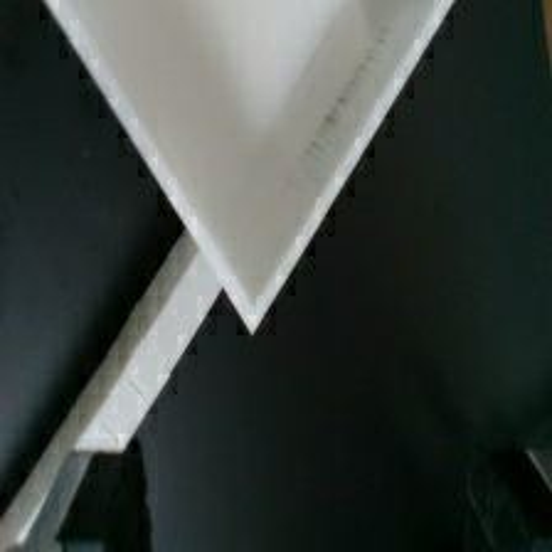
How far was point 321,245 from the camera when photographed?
0.286m

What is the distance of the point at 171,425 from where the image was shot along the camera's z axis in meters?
0.271

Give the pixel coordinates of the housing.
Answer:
(247,124)

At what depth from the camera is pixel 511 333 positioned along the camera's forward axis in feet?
1.323

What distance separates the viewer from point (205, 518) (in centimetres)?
30.1

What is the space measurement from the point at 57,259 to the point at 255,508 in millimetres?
183

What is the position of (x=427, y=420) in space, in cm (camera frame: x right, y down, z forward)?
(14.4, 8.1, 38.1)

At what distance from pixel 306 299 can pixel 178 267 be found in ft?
0.340

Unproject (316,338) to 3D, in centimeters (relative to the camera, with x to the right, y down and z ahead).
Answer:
(2.9, 3.0, 30.4)

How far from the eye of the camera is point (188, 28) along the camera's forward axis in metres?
0.212

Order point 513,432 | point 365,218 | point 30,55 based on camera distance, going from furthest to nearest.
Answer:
point 513,432 > point 365,218 > point 30,55

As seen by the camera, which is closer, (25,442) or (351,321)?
(25,442)

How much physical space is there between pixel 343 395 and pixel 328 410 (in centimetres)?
1.5

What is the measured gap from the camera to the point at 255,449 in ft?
1.001

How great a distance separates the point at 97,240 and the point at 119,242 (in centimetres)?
1.2

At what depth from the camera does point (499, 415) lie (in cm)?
42.8

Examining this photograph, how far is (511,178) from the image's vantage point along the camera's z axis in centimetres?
35.0

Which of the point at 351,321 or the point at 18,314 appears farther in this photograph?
the point at 351,321
